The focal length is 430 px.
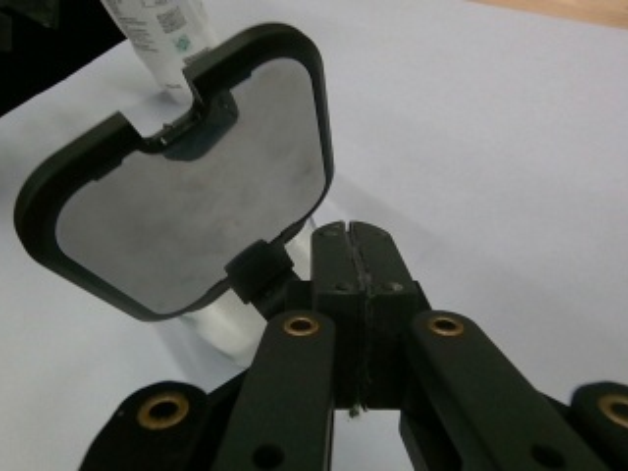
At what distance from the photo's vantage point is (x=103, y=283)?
0.10 metres

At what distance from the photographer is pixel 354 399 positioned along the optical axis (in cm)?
8.4

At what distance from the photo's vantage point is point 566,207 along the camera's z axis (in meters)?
0.22

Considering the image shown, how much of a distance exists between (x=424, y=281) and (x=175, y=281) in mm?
140

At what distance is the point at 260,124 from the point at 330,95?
25.8 cm

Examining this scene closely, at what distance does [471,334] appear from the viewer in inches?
2.83

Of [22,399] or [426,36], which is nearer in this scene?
[22,399]

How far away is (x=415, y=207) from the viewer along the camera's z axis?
24.9 cm

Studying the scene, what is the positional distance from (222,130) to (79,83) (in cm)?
48.9

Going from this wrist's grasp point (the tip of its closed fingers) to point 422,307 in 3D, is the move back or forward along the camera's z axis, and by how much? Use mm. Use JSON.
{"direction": "back", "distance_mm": 24}

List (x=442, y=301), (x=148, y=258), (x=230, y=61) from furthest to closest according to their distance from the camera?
(x=442, y=301) > (x=148, y=258) > (x=230, y=61)

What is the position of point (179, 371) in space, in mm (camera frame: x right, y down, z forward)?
(-71, 72, 226)

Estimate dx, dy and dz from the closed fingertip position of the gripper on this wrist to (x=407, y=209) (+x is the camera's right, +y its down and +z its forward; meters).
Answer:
(0.046, -0.022, 0.138)

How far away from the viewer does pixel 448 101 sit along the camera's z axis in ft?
0.98

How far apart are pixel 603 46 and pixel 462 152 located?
135mm

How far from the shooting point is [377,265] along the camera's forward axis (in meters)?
0.09

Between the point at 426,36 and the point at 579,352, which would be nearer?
the point at 579,352

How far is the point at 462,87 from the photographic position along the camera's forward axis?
30.3cm

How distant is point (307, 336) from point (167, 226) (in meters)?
0.05

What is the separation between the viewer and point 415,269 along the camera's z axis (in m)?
0.22

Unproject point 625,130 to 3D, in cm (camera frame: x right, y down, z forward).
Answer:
(17.8, -6.0, 24.3)

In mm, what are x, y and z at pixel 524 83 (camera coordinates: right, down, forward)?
(144, -104, 289)

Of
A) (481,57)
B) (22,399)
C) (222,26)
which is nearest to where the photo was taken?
(22,399)

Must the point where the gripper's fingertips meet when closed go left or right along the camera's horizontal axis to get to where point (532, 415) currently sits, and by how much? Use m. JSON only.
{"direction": "right", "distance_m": 0.019}

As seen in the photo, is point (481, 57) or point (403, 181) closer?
point (403, 181)

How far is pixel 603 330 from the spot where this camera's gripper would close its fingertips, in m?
0.14

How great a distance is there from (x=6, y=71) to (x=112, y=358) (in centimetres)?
52.9
